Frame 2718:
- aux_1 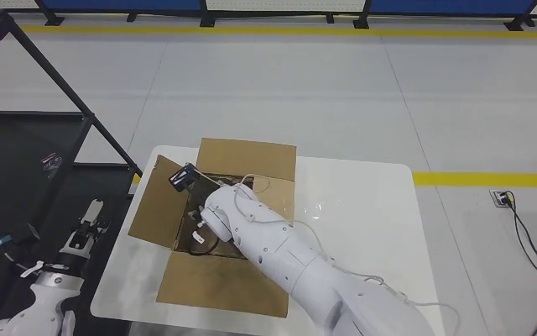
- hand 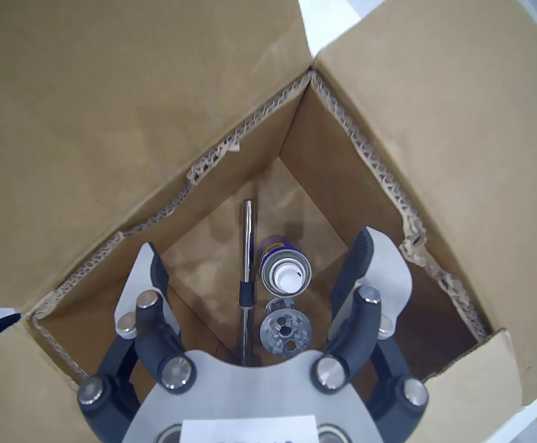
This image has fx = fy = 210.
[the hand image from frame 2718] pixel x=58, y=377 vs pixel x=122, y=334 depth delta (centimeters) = 4
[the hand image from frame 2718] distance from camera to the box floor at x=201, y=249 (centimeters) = 26
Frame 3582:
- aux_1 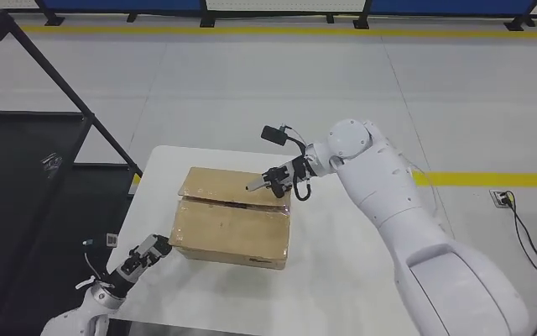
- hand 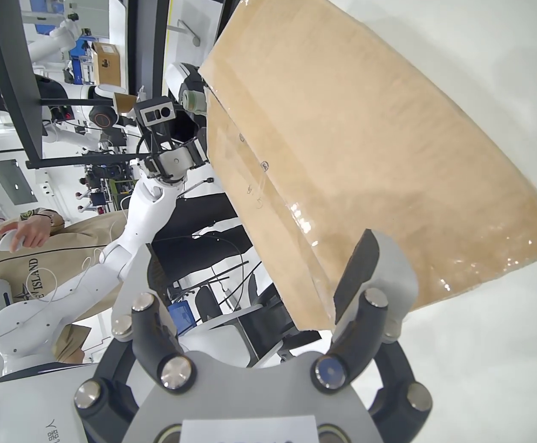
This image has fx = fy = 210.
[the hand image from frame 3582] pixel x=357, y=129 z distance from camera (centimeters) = 14
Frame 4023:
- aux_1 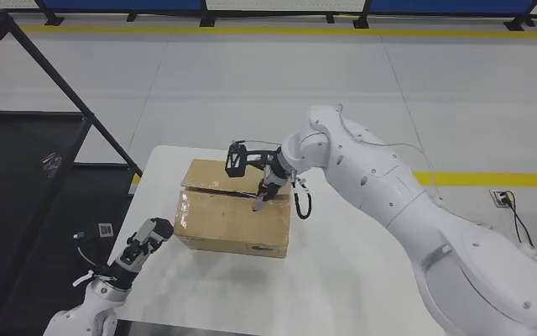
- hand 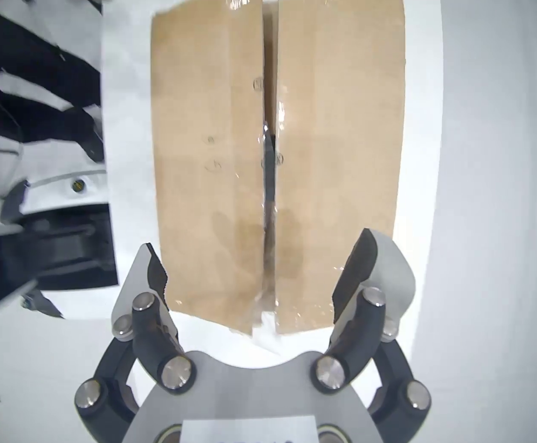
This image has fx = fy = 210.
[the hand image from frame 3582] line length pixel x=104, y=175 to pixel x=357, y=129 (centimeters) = 345
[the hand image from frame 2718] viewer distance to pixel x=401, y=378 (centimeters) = 7
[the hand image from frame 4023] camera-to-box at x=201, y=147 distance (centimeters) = 19
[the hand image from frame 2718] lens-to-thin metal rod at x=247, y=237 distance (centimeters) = 24
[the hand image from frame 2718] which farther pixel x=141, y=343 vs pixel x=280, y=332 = pixel x=280, y=332
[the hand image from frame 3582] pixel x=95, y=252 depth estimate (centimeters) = 59
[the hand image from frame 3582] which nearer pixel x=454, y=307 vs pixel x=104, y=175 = pixel x=454, y=307
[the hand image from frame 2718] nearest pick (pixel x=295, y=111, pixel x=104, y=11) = pixel x=104, y=11
